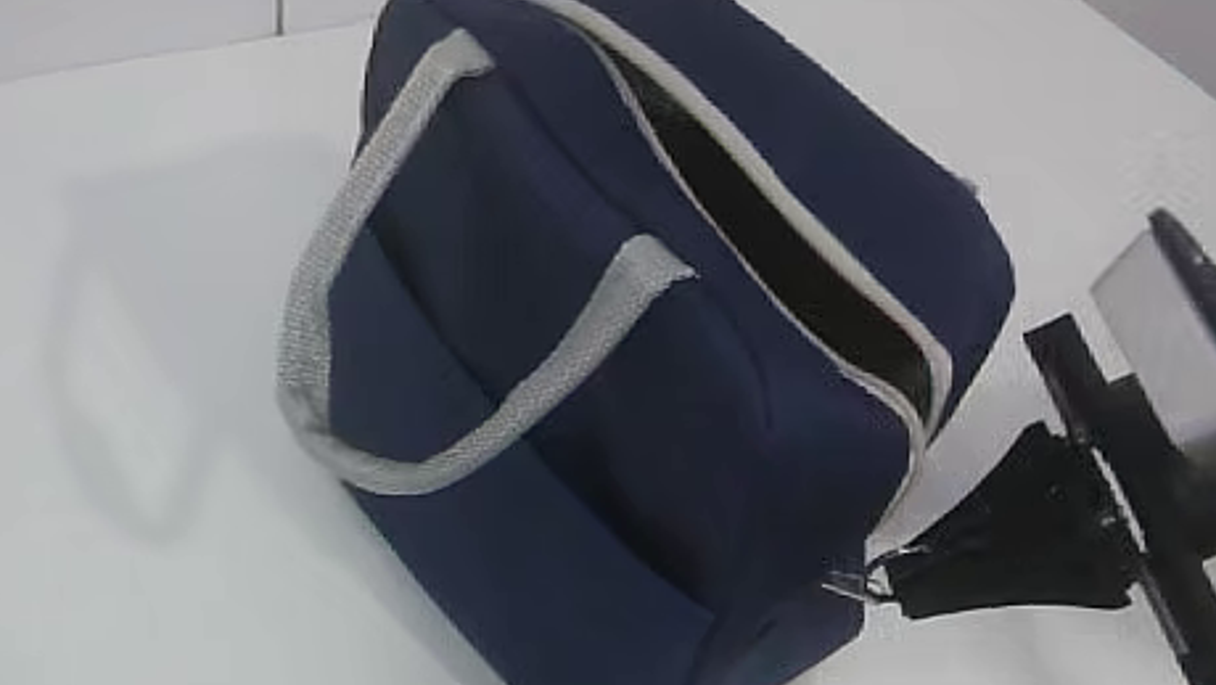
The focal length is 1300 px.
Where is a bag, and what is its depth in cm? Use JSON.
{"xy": [638, 321], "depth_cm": 37.7}
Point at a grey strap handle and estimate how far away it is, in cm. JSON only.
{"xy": [646, 268], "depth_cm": 36.1}
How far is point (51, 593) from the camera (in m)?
0.48
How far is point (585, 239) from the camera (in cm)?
37.7
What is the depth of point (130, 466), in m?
0.53
